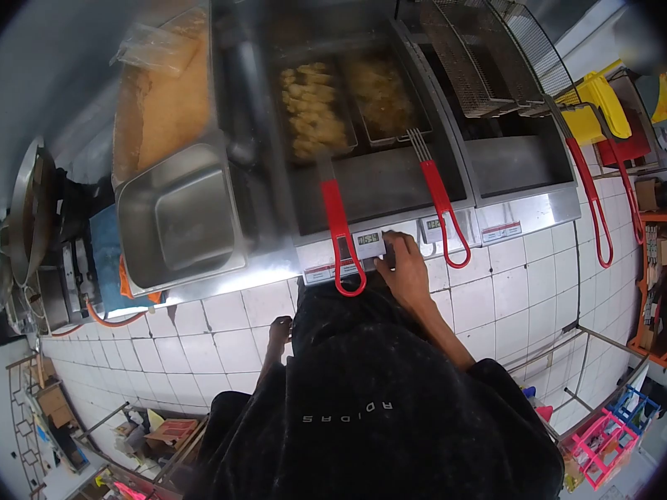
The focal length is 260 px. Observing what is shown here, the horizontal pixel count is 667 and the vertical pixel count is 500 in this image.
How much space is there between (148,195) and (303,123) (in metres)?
0.452

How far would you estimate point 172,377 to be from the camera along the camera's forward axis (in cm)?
148.9

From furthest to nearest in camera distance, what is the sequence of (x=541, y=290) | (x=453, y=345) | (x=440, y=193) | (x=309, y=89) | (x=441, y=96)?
(x=541, y=290) → (x=309, y=89) → (x=441, y=96) → (x=440, y=193) → (x=453, y=345)

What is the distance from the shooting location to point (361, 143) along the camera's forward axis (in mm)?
597

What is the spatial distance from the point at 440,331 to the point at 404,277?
0.367ft

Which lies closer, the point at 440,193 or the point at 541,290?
the point at 440,193

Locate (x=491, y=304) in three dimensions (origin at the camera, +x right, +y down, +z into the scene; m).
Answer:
(0.988, 0.332, 1.354)

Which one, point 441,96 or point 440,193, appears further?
point 441,96

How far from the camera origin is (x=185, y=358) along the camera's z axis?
4.869 feet

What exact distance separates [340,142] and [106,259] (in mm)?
819

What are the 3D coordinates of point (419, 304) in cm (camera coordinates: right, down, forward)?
(14.3, 9.0, 39.9)

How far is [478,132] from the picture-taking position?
0.688m

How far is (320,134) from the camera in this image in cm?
61.1

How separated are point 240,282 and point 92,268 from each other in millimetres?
645

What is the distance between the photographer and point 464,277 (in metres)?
1.354

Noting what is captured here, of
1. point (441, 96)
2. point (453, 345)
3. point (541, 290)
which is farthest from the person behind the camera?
point (541, 290)

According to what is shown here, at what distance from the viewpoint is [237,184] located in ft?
1.850

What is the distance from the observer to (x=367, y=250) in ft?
1.627

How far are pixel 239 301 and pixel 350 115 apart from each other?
1.248 m

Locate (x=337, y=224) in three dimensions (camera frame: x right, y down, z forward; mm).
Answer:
(8, -44, 446)

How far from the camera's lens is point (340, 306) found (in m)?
0.504

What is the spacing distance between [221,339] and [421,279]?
1.487 meters
